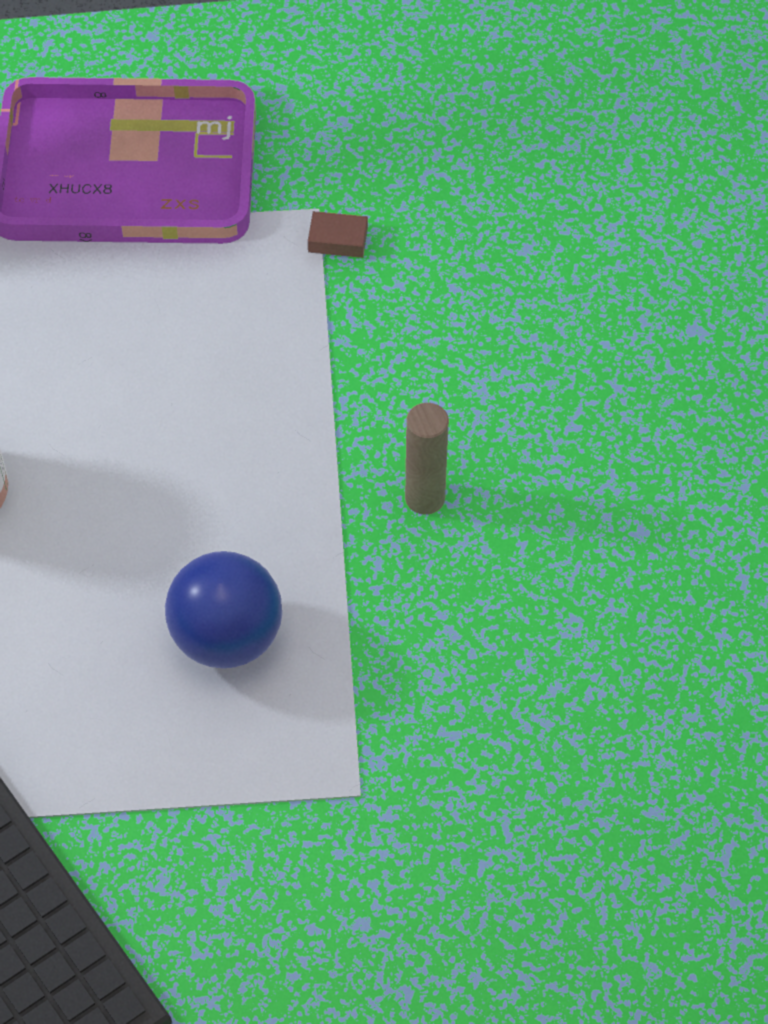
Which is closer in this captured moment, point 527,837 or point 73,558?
point 527,837

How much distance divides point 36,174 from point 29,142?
0.092 feet

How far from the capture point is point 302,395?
1.409 m

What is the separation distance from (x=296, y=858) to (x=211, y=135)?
51.6cm

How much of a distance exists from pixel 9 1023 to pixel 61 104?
25.13 inches

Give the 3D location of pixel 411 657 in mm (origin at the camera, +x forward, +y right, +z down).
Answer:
(1317, 16, 84)

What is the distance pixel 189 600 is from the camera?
1.265 m

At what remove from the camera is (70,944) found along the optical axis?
1.207 m

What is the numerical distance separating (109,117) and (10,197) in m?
0.091

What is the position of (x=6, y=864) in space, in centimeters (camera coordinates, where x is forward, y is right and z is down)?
(123.3, -20.5, 19.1)

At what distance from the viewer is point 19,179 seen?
149.3 centimetres

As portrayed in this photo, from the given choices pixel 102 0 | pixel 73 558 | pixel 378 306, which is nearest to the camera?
pixel 73 558

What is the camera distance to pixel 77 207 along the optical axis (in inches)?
58.31

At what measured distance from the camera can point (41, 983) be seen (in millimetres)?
1199

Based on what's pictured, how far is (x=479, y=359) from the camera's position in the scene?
1.426 metres

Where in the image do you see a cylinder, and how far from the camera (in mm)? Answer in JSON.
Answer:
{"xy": [426, 458], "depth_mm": 1312}

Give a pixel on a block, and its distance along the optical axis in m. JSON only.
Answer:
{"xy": [337, 234], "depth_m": 1.457}

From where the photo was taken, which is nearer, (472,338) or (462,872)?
(462,872)

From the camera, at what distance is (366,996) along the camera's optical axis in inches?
47.71
